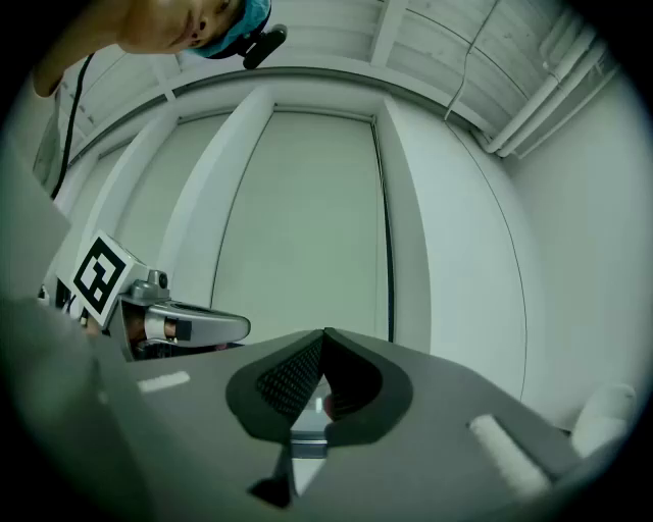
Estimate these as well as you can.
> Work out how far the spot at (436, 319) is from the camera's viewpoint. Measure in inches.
15.4 in.
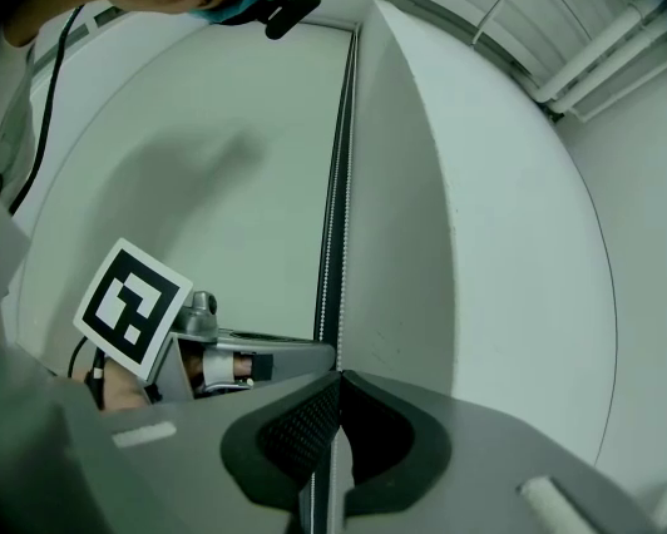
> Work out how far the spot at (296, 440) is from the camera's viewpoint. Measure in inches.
2.4 in.
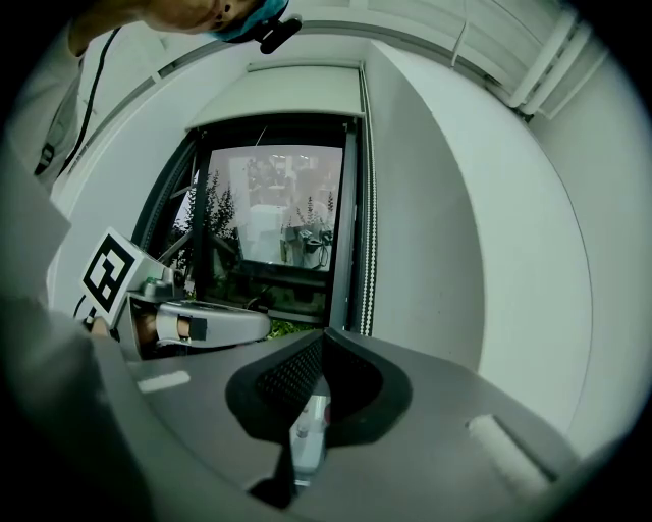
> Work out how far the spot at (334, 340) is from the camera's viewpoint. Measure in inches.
3.7 in.
